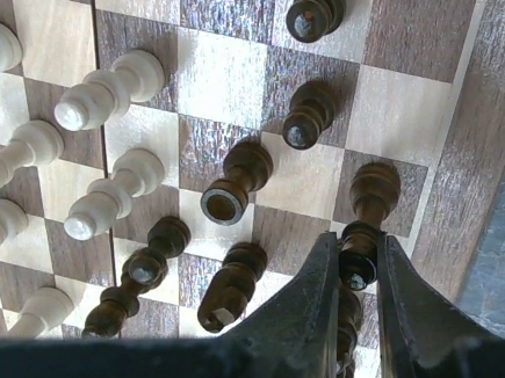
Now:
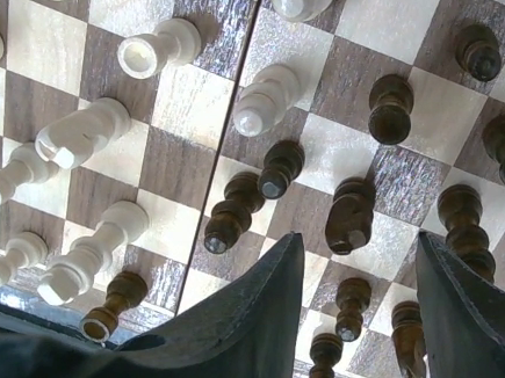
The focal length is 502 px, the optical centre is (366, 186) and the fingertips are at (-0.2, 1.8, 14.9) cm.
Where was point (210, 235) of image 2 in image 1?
[89, 329]
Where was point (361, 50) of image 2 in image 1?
[209, 123]
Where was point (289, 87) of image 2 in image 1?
[145, 171]
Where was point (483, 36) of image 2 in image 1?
[311, 95]
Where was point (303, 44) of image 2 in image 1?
[152, 126]
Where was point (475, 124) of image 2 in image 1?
[341, 177]
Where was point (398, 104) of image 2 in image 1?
[234, 182]
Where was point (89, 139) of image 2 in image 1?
out of view
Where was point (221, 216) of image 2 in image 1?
[104, 305]
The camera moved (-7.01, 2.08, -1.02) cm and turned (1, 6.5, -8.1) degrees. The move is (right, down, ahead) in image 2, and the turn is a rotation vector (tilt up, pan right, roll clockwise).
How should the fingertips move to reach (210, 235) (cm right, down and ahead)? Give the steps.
In image 1: (89, 329)
Lens distortion: small
Corrected for the turn = (89, 329) rotated by (-1, -6.5, 8.1) degrees = (-12, 302)
Parallax in x = -12 - 210 = -222 px
Pixels from centre = -12 - 366 = -378 px
Depth = (focal length × move right - pixels from centre × move ahead) / parallax = (502 × (-7.01) - (-378) × (-1.02)) / (-222) = (-3519.02 - 385.56) / (-222) = -3904.58 / (-222) = 17.6 cm
Right of the camera = (x - centre x) × depth / focal length = (210 - 366) × 17.6 / 502 = -5.5 cm
Down from the camera = (y - centre y) × depth / focal length = (235 - 186) × 17.6 / 502 = 1.7 cm
Offset = (right, down, depth) - fingertips = (-5.5, 1.7, 17.6) - (-0.2, 1.8, 14.9) = (-5.3, -0.1, 2.7) cm
Between the fingers? no
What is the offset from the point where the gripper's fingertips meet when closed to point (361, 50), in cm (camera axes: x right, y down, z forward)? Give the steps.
In image 1: (209, 123)
Lens distortion: small
Corrected for the turn = (209, 123) rotated by (-1, -6.5, 8.1) degrees = (155, 103)
Parallax in x = 155 - 361 = -206 px
Pixels from centre = 155 - 366 = -211 px
Depth = (focal length × move right - pixels from centre × move ahead) / parallax = (502 × (-7.01) - (-211) × (-1.02)) / (-206) = (-3519.02 - 215.22) / (-206) = -3734.24 / (-206) = 18.1 cm
Right of the camera = (x - centre x) × depth / focal length = (361 - 366) × 18.1 / 502 = -0.2 cm
Down from the camera = (y - centre y) × depth / focal length = (50 - 186) × 18.1 / 502 = -4.9 cm
Offset = (right, down, depth) - fingertips = (-0.2, -4.9, 18.1) - (-0.2, 1.8, 14.9) = (0.0, -6.7, 3.2) cm
Between the fingers? no
